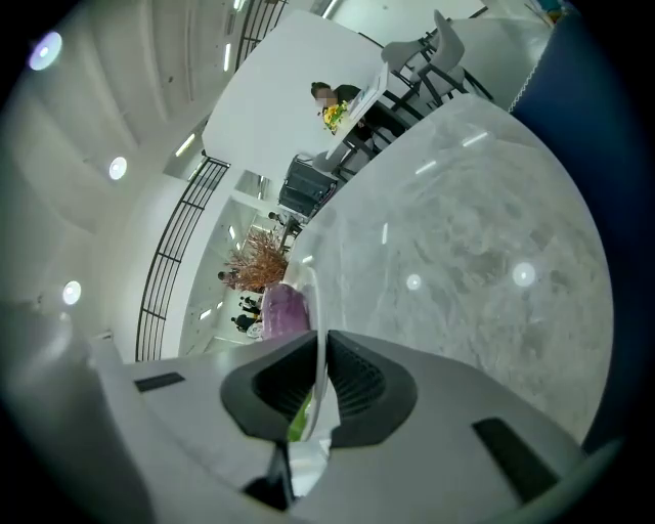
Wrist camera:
the depth at point (225,181)? Answer: Roughly 379.5 centimetres from the viewpoint.
the depth at point (259,147)? Answer: Roughly 306.6 centimetres from the viewpoint.
the depth at point (396,308)? Answer: Roughly 18.2 centimetres from the viewpoint.
